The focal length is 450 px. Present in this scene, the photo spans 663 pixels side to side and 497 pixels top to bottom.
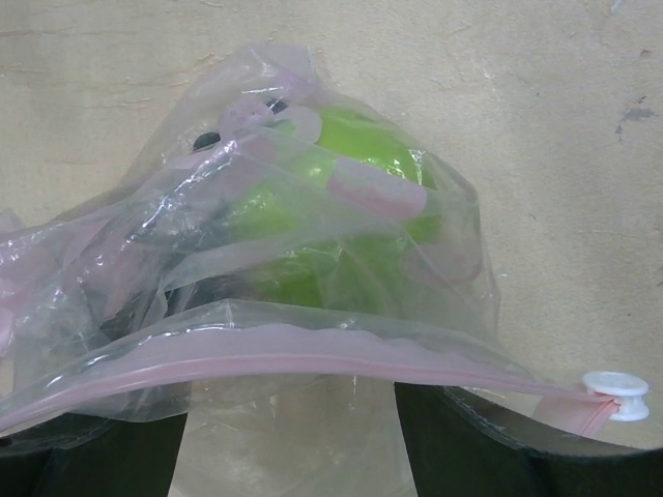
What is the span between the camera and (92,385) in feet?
0.269

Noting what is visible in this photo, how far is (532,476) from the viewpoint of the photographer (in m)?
0.066

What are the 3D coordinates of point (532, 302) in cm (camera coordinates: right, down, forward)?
(8.7, 2.4, 20.2)

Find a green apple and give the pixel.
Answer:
(346, 206)

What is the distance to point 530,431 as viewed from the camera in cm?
8.0

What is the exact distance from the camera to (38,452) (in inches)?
2.43

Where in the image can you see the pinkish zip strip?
[265,352]

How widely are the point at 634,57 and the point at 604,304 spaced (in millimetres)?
112

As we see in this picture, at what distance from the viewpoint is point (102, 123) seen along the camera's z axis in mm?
238

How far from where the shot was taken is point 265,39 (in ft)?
0.764

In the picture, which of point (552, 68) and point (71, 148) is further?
point (71, 148)

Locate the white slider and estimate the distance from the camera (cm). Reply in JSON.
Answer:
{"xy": [616, 395], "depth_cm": 19.2}

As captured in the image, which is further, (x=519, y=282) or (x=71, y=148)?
(x=71, y=148)

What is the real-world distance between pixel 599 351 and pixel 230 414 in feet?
0.542

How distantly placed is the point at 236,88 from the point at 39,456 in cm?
20.5

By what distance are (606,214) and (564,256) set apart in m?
0.025

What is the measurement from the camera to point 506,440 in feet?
0.243

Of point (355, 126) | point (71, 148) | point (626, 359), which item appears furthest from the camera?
point (71, 148)

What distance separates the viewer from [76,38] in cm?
24.8

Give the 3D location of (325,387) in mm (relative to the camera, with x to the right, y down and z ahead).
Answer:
(-3, 64, 205)
